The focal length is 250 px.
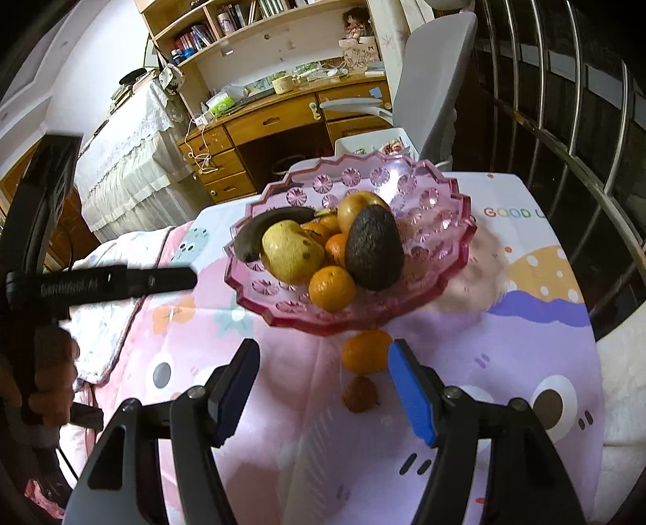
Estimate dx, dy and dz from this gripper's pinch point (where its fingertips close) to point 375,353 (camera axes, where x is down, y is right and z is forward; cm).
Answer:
(2.3, 4.0, 5.7)

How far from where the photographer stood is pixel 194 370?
264mm

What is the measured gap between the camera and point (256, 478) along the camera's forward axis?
0.567ft

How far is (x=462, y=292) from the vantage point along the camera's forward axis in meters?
0.231

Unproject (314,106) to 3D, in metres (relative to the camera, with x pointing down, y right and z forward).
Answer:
(-0.761, -0.040, 0.900)

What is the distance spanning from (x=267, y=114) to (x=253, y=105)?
110 millimetres

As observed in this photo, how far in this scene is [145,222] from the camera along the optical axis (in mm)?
1401

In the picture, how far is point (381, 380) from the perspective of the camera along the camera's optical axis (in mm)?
206

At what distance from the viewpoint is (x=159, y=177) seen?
3.755 ft

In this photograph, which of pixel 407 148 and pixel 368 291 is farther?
pixel 407 148

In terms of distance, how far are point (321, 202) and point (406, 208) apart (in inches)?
4.75

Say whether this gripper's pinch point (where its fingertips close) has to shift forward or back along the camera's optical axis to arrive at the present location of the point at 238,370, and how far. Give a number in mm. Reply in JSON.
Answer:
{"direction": "back", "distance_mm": 40}

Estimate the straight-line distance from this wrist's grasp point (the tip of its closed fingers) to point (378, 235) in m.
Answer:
0.107

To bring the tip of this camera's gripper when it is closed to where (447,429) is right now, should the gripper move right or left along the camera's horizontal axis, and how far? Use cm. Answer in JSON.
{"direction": "right", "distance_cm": 3.5}

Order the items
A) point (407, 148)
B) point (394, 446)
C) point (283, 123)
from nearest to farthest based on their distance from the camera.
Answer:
point (394, 446) < point (407, 148) < point (283, 123)

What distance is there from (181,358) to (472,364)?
1.120 ft

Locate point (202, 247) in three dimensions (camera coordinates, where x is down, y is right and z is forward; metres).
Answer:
(-0.056, -0.224, 0.414)

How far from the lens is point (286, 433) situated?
197mm

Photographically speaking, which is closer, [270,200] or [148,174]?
[270,200]

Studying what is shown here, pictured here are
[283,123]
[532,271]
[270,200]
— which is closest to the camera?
[532,271]

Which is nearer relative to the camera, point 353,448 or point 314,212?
point 353,448

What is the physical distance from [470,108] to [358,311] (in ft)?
2.398

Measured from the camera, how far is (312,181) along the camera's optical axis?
0.340m

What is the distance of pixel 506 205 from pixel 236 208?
481 mm

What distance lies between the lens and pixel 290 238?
0.773ft

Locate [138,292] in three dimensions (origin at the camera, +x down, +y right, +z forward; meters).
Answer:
(0.008, -0.101, 0.107)

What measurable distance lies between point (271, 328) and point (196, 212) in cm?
142.1
